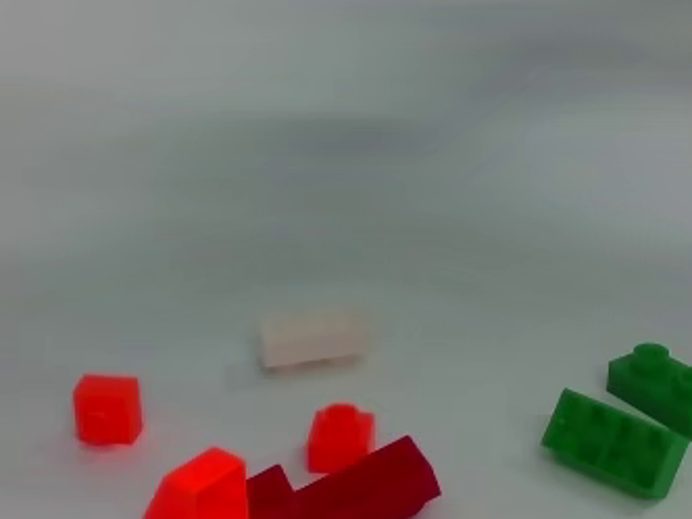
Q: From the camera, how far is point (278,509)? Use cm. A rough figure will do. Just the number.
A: 29
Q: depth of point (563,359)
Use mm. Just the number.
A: 376
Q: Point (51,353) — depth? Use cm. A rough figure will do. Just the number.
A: 38
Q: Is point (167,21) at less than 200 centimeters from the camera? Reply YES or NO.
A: YES.
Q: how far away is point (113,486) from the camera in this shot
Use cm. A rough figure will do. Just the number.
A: 32
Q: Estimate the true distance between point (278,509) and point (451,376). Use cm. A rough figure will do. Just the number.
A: 9
